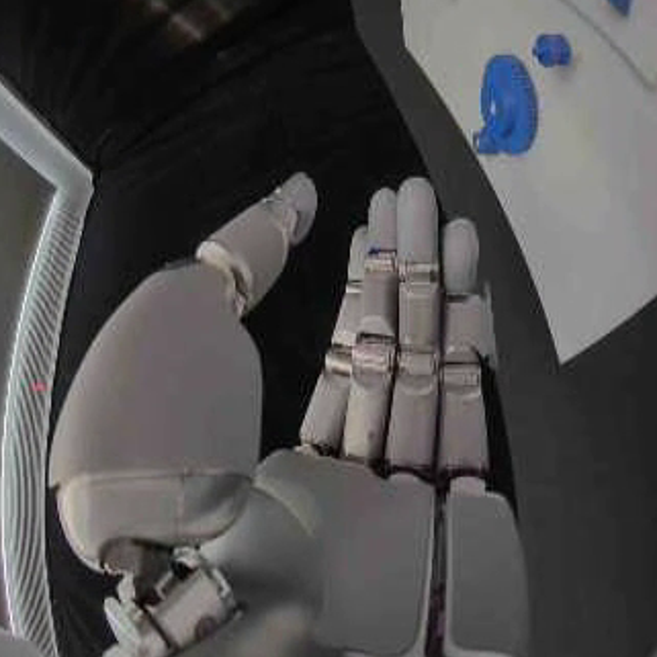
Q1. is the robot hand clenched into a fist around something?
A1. No, it's open and empty

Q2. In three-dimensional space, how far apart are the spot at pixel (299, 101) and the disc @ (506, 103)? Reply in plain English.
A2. In the real scene, the spot at pixel (299, 101) and the disc @ (506, 103) are separated by 42.9 inches, point to point.

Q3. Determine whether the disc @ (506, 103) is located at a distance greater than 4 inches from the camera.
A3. yes

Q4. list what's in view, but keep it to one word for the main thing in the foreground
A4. Hand

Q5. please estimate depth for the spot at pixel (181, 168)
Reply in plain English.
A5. The spot at pixel (181, 168) appears at a camera distance of 41.7 inches.

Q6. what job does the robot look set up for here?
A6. Probably handling or assembling gears

